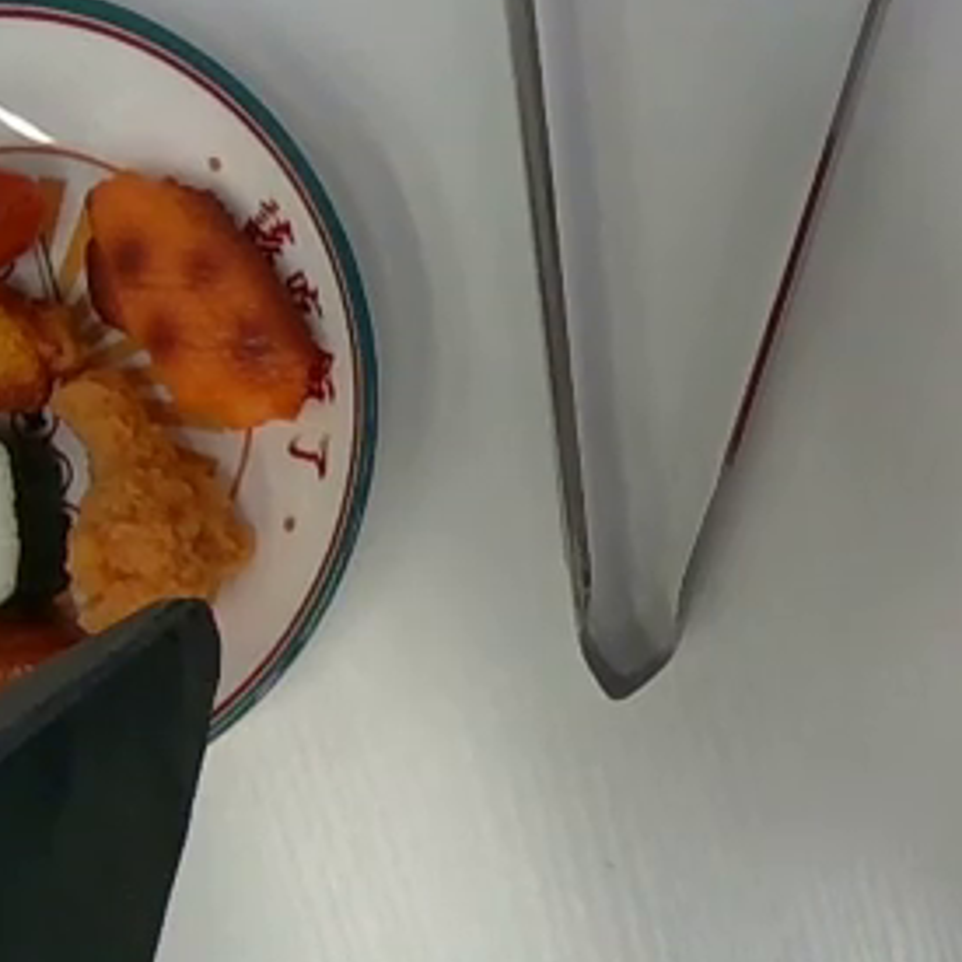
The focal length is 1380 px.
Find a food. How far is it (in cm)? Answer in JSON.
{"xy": [173, 274], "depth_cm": 31.9}
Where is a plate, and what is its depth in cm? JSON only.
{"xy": [57, 75], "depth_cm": 33.2}
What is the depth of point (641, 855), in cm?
33.5
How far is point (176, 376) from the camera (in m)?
0.321
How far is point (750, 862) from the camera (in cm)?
33.2
